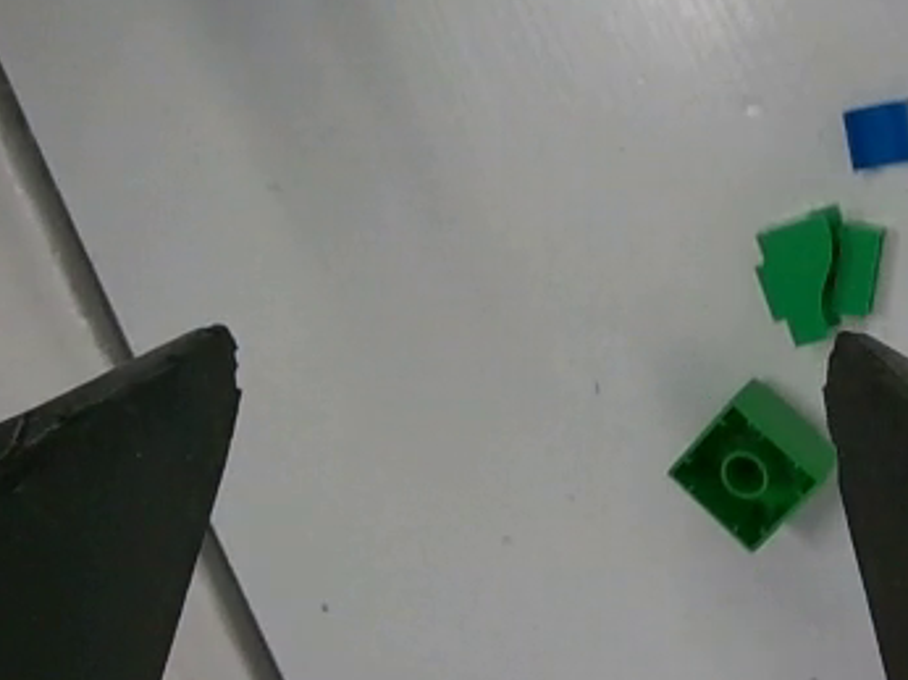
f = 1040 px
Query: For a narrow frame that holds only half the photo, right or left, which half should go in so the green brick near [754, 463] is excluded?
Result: left
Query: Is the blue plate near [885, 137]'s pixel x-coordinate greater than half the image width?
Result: yes
